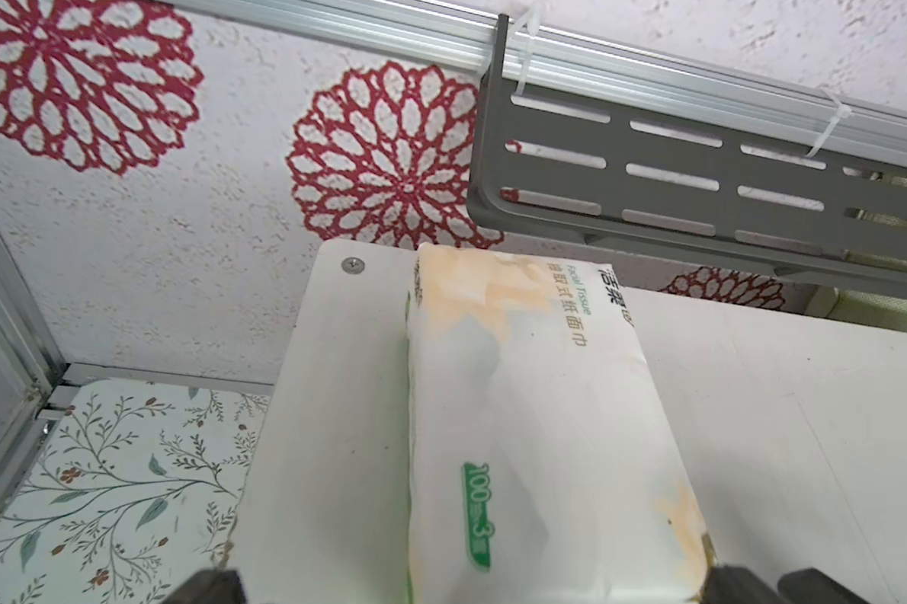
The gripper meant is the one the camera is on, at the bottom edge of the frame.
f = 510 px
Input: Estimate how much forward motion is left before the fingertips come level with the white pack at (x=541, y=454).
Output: Approximately 54 millimetres
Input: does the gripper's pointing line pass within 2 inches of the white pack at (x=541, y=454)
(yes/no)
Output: Yes
